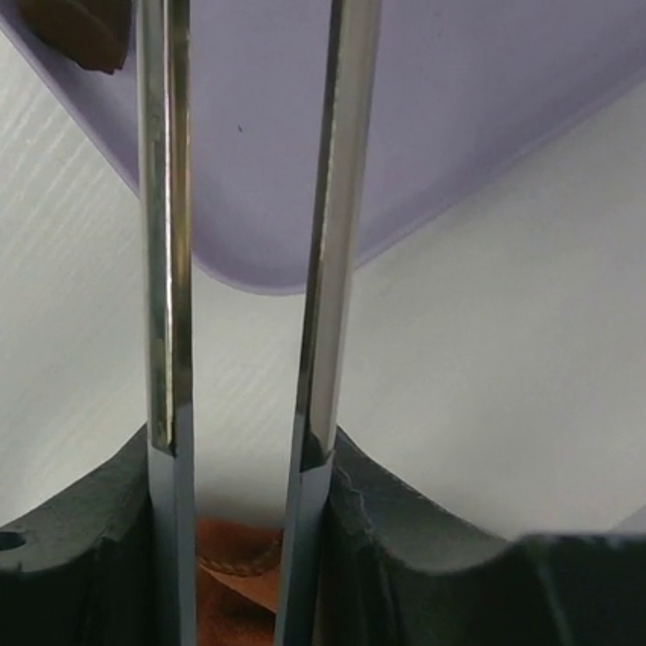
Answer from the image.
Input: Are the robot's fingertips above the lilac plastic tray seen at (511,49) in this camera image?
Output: No.
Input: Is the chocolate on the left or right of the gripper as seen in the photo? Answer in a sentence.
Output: To bring the tool in line with the chocolate, nudge it left.
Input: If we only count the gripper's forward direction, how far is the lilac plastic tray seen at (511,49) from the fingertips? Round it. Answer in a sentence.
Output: Measured along the approach axis, the fingertips are short of the lilac plastic tray by 9 cm.
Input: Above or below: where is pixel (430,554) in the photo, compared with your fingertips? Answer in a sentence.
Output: Pixel (430,554) appears below the fingertips in the photo.
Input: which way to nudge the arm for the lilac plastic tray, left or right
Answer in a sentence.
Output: For alignment with the lilac plastic tray, the direction of travel is right.
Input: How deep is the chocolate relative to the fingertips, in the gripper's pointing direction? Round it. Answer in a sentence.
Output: The chocolate lies ahead of the gripper tips, along the gripper axis, by 8 cm.
